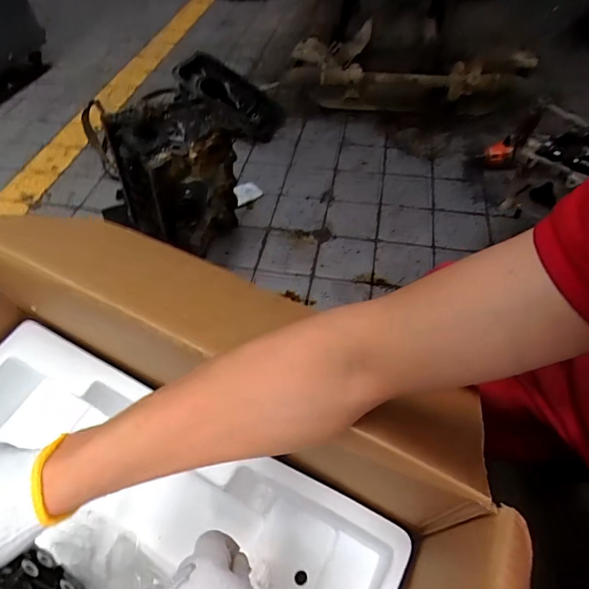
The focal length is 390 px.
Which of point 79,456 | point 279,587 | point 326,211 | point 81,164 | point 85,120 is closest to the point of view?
point 79,456

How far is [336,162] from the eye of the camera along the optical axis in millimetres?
1336

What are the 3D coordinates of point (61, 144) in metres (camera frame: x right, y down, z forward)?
(-0.863, -0.557, 1.462)

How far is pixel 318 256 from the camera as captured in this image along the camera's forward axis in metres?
1.082

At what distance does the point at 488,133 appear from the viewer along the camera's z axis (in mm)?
1362

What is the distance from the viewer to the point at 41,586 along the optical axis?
0.433 m

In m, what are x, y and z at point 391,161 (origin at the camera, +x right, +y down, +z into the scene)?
(0.326, -0.445, 1.325)

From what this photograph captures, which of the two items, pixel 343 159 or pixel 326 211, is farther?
pixel 343 159

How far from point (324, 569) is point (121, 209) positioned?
1.105 meters

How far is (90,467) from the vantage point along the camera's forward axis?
27.4cm

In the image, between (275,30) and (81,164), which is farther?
(275,30)

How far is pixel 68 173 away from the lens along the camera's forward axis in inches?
51.15

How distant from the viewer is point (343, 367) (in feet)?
0.959

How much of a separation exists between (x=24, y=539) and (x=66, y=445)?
6.1cm

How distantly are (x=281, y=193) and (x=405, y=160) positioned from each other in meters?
0.441

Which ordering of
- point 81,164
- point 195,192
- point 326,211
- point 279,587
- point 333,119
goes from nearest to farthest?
point 279,587 → point 195,192 → point 326,211 → point 81,164 → point 333,119

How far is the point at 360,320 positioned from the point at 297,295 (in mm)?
709

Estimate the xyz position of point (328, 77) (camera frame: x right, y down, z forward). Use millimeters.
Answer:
(120, -772, 1406)

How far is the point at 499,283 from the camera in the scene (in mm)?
245

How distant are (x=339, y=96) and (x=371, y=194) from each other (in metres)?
0.470

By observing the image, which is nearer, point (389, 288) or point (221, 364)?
point (221, 364)

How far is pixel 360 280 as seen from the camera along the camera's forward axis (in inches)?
40.28

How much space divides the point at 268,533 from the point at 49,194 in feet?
4.012
